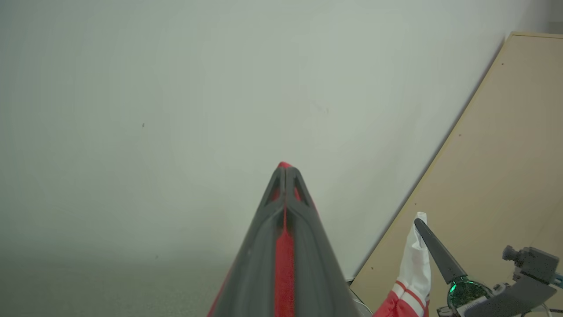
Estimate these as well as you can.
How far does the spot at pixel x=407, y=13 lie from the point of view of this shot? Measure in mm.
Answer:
In this image, the depth of the spot at pixel x=407, y=13 is roughly 666 mm.
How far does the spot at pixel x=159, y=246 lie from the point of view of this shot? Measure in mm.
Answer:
In this image, the depth of the spot at pixel x=159, y=246 is roughly 555 mm.
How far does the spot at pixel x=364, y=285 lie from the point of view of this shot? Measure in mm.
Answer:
In this image, the depth of the spot at pixel x=364, y=285 is roughly 1273 mm.
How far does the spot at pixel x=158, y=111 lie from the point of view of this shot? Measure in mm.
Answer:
In this image, the depth of the spot at pixel x=158, y=111 is roughly 435 mm.
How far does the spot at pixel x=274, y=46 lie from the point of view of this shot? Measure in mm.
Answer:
In this image, the depth of the spot at pixel x=274, y=46 is roughly 503 mm.
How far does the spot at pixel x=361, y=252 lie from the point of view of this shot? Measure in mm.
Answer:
In this image, the depth of the spot at pixel x=361, y=252 is roughly 1187 mm.
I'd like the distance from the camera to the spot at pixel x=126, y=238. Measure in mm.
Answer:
The depth of the spot at pixel x=126, y=238 is 502 mm.
